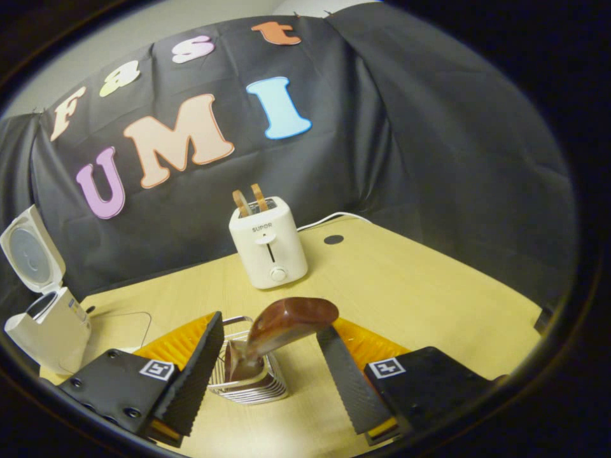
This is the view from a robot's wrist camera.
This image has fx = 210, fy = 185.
The range from the camera to the toaster at x=268, y=245 is 34.7cm.
From the lens, the black-and-white square marker at x=157, y=369 is about 4.8cm away.
The photo places the worktop at x=406, y=274 at a depth of 33.6cm.
Relative to the camera, the spot at x=326, y=297 sits at a depth of 33.3cm.
